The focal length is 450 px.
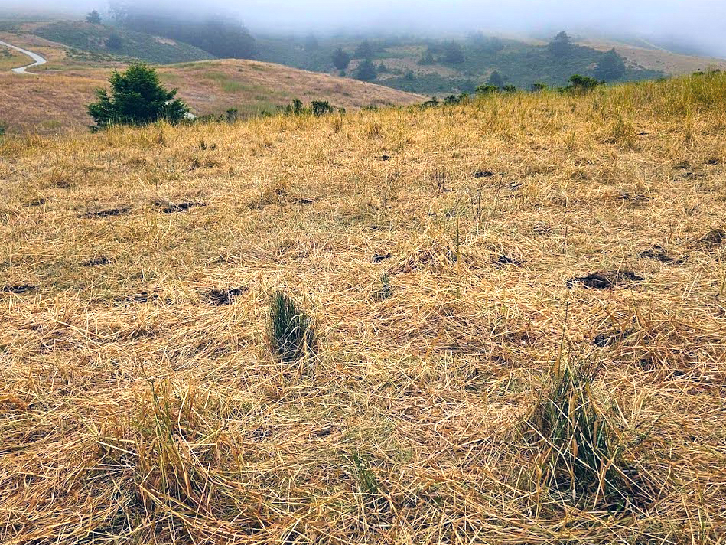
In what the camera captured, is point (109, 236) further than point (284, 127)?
No

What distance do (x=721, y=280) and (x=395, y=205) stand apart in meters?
2.21

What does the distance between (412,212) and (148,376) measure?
7.82 ft

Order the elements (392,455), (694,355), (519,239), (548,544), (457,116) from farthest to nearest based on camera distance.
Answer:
(457,116), (519,239), (694,355), (392,455), (548,544)

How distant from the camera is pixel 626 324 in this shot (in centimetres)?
200

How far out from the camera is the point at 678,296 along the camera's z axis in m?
2.21

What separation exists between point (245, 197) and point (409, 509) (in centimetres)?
349

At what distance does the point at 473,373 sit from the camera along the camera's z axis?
1.83 metres

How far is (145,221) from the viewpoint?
11.7ft

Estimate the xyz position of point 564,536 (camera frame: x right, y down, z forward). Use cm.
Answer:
(51, 67, 118)

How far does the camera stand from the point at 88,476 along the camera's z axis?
1359mm

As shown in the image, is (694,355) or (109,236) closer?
(694,355)

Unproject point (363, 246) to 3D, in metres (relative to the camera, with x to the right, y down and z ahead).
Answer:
(0.00, -0.18, 3.08)

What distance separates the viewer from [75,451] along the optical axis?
1447 mm

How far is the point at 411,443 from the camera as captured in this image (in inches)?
58.8

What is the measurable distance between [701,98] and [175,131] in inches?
328

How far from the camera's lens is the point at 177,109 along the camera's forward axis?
23.5 metres

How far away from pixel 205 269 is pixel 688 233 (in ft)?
9.90

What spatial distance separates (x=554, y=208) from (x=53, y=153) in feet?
22.5

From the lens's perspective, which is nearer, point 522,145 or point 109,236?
point 109,236

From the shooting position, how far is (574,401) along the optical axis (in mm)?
1371

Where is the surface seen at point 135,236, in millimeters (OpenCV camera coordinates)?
(-1705, -273, 3307)

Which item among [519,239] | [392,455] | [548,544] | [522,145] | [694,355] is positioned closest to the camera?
[548,544]
